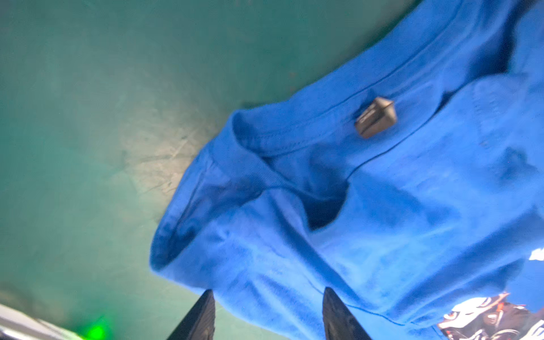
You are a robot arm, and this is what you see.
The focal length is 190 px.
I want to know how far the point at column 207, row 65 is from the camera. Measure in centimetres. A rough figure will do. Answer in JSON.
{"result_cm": 9}
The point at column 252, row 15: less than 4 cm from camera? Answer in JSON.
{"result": false}
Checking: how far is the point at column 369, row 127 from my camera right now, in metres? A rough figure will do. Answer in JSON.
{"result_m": 0.10}
